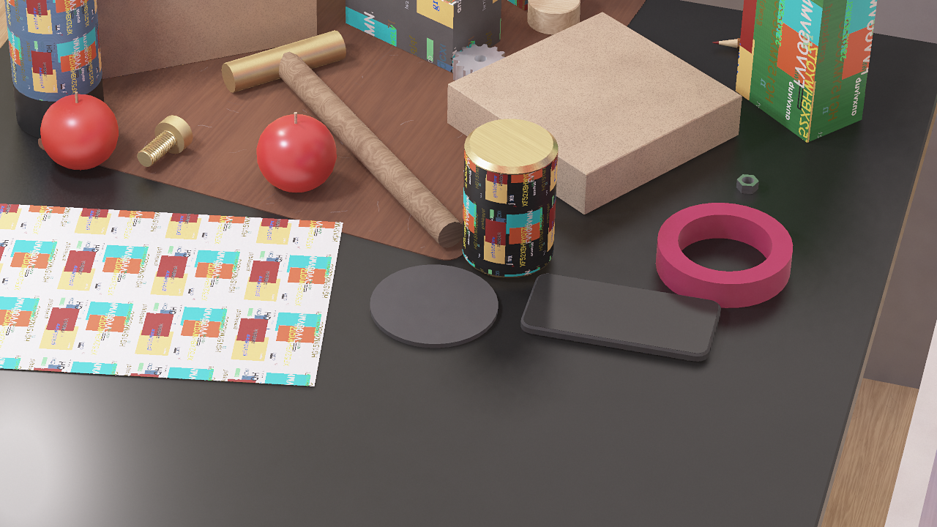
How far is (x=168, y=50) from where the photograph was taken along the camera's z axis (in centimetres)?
239.6

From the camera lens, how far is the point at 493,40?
2.440m

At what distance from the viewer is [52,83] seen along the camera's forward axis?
227.9 cm

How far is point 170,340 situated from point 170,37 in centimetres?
38.8

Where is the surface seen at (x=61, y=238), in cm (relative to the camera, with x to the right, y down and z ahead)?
(-33.2, -2.1, 220.4)

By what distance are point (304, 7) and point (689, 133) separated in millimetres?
378

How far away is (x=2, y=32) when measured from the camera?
3614mm

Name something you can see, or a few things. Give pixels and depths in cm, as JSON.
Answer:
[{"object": "nut", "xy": [747, 184], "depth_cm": 226.9}]

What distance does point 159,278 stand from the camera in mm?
2164

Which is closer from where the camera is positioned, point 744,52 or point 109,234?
point 109,234

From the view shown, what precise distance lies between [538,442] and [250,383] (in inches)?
8.94

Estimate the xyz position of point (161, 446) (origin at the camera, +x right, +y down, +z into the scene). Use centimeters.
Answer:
(-22.8, 13.5, 200.6)

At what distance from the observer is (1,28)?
11.880 ft

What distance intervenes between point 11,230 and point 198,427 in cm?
29.5

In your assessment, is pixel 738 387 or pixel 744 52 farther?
pixel 744 52

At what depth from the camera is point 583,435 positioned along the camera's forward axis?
202.4cm

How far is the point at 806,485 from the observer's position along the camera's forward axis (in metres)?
1.984

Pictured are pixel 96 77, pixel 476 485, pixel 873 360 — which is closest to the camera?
pixel 476 485
